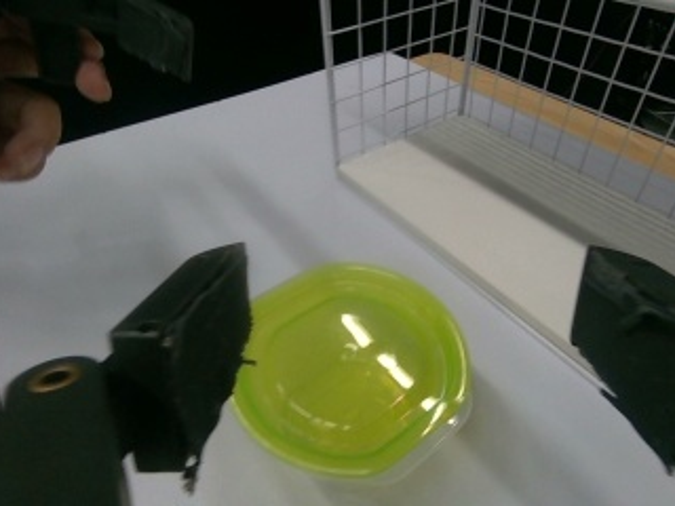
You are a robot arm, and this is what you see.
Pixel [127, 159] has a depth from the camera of 451 mm.
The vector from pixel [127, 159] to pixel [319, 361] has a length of 338 mm.
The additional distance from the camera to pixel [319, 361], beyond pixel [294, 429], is 28 mm.
